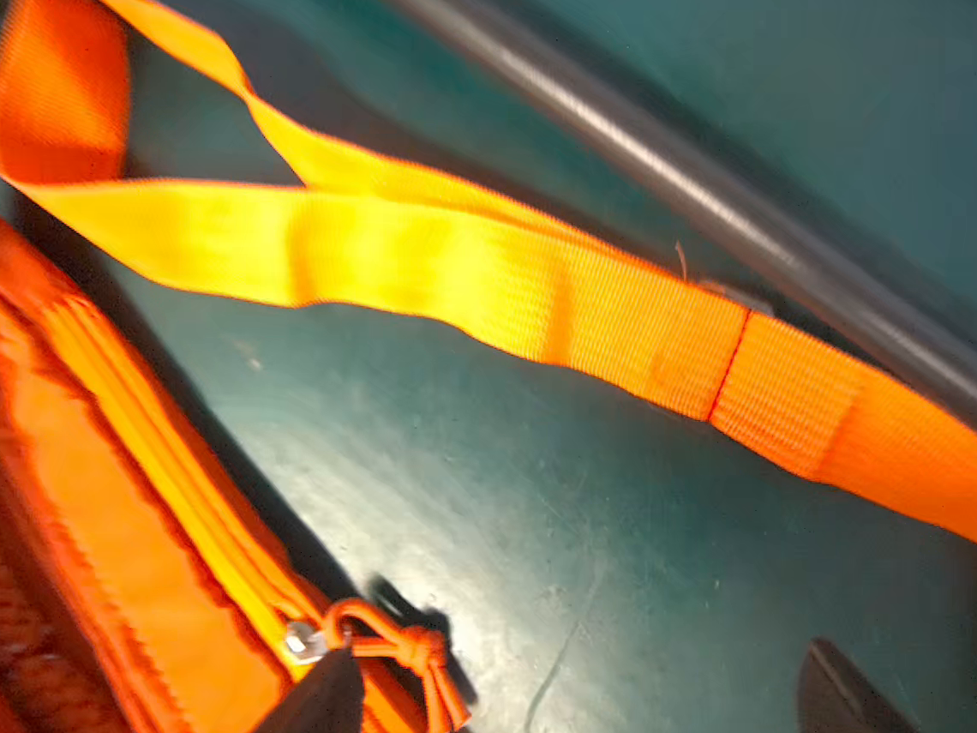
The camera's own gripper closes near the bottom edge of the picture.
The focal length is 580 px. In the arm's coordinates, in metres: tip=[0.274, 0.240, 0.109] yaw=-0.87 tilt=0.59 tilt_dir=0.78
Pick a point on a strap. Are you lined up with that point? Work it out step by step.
Strap: pixel (386, 235)
Spot straight below the gripper: (591, 574)
Error right in the image ≈ -0.062 m
Error up in the image ≈ 0.098 m
Image right, in the arm's axes = (cos(yaw), sin(yaw)) = (cos(-0.87), sin(-0.87)) = (0.645, -0.764)
Image up, in the arm's axes = (-sin(yaw), cos(yaw)) = (0.764, 0.645)
Move = error right · image right + error up · image up = -0.062 · (0.645, -0.764) + 0.098 · (0.764, 0.645) = (0.035, 0.111) m
Target = tip + move = (0.274, 0.240) + (0.035, 0.111) = (0.309, 0.351) m
Length of the move = √(0.035² + 0.111²) = 0.116 m
Lined up (within 0.02 m)? 0.116 ≥ 0.02, so no
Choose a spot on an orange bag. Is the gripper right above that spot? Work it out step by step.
Orange bag: pixel (21, 592)
Spot straight below the gripper: (591, 574)
Error right in the image ≈ -0.174 m
Error up in the image ≈ -0.003 m
Image right, in the arm's axes = (cos(yaw), sin(yaw)) = (cos(-0.87), sin(-0.87)) = (0.645, -0.764)
Image up, in the arm's axes = (-sin(yaw), cos(yaw)) = (0.764, 0.645)
Move = error right · image right + error up · image up = -0.174 · (0.645, -0.764) + (-0.003) · (0.764, 0.645) = (-0.115, 0.131) m
Target = tip + move = (0.274, 0.240) + (-0.115, 0.131) = (0.159, 0.371) m
Length of the move = √((-0.115)² + 0.131²) = 0.174 m
Lined up (within 0.02 m)? 0.174 ≥ 0.02, so no
